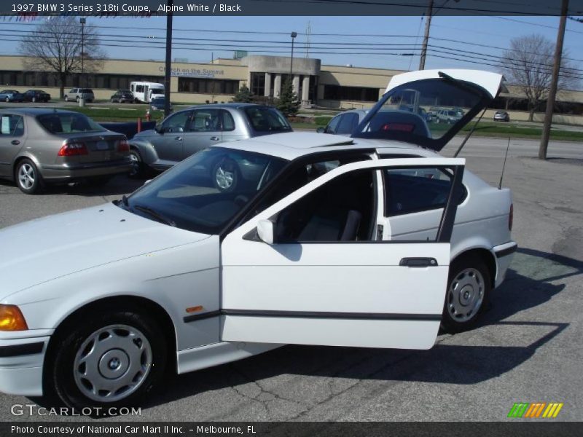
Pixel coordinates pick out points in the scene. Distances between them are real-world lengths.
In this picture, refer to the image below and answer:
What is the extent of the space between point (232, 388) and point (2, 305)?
159 centimetres

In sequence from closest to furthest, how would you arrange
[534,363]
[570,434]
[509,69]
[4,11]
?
[570,434] → [534,363] → [4,11] → [509,69]

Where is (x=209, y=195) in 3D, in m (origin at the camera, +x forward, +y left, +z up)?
(4.47, 0.63, 0.18)

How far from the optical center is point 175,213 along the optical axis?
432cm

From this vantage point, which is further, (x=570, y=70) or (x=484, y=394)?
(x=570, y=70)

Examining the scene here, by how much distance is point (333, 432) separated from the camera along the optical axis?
3562 mm

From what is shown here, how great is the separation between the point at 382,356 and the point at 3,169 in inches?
354

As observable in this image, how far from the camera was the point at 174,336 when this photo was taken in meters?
3.76

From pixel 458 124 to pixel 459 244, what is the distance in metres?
1.30

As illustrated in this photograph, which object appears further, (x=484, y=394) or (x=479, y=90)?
(x=479, y=90)

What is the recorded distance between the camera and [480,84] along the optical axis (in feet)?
18.0

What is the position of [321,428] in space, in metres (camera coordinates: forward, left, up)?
(3.60, -0.19, -1.29)

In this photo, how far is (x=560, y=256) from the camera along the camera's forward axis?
8.17 m

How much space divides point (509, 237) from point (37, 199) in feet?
26.5

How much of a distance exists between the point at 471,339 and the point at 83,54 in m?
73.9

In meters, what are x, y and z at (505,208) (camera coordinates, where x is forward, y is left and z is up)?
(5.58, -2.04, 0.09)

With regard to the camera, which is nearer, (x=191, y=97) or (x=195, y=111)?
(x=195, y=111)

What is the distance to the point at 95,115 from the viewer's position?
35375 mm

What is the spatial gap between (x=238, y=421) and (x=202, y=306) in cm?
74

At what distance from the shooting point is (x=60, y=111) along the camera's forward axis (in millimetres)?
11273

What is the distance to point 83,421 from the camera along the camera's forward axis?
139 inches

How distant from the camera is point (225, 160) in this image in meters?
4.82

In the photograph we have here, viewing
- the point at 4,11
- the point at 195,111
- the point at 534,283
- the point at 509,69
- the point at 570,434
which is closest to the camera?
the point at 570,434
